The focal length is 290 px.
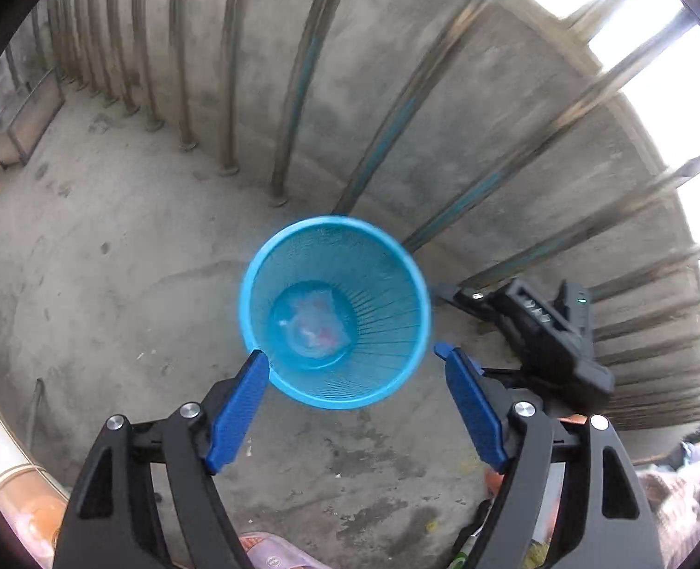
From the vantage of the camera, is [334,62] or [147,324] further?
[147,324]

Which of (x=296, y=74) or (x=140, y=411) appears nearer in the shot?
(x=296, y=74)

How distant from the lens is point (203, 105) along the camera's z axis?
532mm

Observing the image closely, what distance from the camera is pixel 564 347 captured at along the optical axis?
14.4 centimetres

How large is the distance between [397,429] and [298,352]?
0.27 m

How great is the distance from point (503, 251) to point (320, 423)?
543 millimetres

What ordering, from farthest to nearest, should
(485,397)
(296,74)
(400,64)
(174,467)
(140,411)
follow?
(140,411)
(400,64)
(296,74)
(485,397)
(174,467)

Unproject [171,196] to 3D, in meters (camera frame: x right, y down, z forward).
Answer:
(-0.399, -0.194, 0.523)

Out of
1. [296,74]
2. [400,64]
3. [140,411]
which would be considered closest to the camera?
[296,74]

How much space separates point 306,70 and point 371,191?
1.179 ft

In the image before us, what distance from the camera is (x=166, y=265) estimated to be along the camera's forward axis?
0.48 m

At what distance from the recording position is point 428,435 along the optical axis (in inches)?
21.85

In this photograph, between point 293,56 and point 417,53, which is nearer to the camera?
point 417,53

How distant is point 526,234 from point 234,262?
1.985ft

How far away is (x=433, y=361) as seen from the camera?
0.61m

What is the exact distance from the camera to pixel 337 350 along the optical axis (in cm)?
51.3

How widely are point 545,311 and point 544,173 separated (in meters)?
0.36

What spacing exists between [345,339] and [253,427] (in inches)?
9.66

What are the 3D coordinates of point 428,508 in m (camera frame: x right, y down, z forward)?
(0.182, 0.534, 0.500)

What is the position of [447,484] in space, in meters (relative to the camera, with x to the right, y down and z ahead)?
(0.230, 0.483, 0.532)

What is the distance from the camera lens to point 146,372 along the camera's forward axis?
16.37 inches

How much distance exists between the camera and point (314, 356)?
0.50m

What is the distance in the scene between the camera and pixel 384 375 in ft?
1.24
